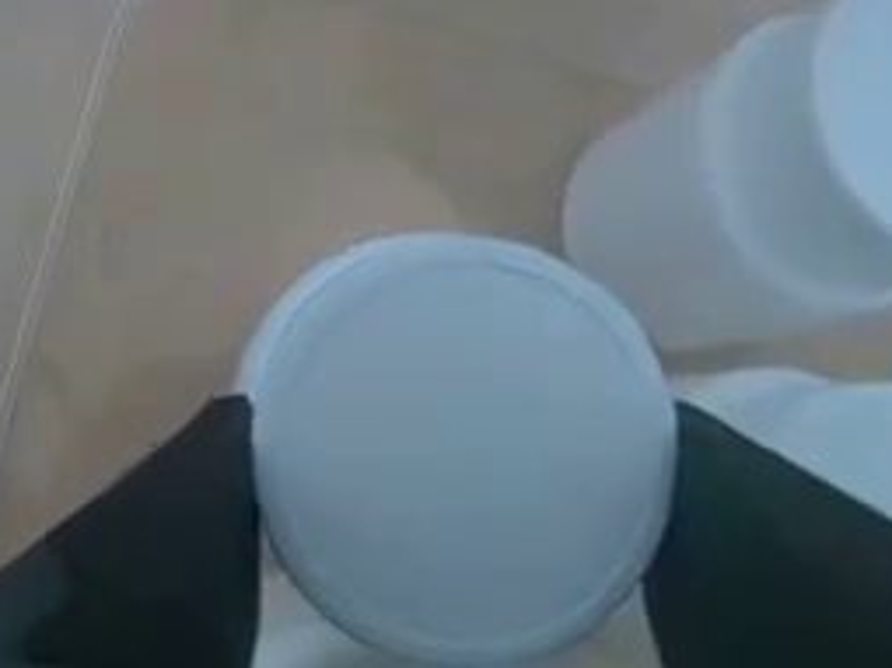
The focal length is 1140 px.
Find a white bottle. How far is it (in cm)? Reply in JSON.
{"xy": [851, 169], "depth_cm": 12.1}
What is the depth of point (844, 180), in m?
0.121
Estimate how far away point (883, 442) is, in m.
0.115
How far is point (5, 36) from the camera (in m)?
0.181
